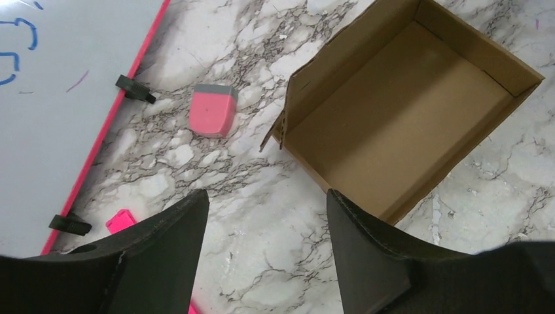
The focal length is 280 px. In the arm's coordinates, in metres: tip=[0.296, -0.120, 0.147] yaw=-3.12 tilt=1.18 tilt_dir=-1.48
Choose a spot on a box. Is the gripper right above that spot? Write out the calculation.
Box: pixel (409, 86)
Where the gripper would land: (293, 219)
Gap right in the image ≈ 0.119 m
Gap up in the image ≈ 0.126 m
Image right, in the arm's axes = (cos(yaw), sin(yaw)) = (cos(-3.12), sin(-3.12)) = (-1.000, -0.022)
Image up, in the arm's axes = (-sin(yaw), cos(yaw)) = (0.022, -1.000)
Move = gap right × image right + gap up × image up = 0.119 × (-1.000, -0.022) + 0.126 × (0.022, -1.000) = (-0.116, -0.129) m
Goal = tip + move = (0.296, -0.120) + (-0.116, -0.129) = (0.180, -0.249) m
Distance to move = √((-0.116)² + (-0.129)²) = 0.173 m
Lined up (within 0.02 m)? 0.173 ≥ 0.02, so no
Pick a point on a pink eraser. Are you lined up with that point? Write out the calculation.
Pink eraser: pixel (214, 97)
Where the gripper would land: (293, 219)
Gap right in the image ≈ -0.074 m
Gap up in the image ≈ 0.121 m
Image right, in the arm's axes = (cos(yaw), sin(yaw)) = (cos(-3.12), sin(-3.12)) = (-1.000, -0.022)
Image up, in the arm's axes = (-sin(yaw), cos(yaw)) = (0.022, -1.000)
Move = gap right × image right + gap up × image up = -0.074 × (-1.000, -0.022) + 0.121 × (0.022, -1.000) = (0.077, -0.119) m
Goal = tip + move = (0.296, -0.120) + (0.077, -0.119) = (0.373, -0.239) m
Distance to move = √(0.077² + (-0.119)²) = 0.142 m
Lined up (within 0.02 m)? 0.142 ≥ 0.02, so no
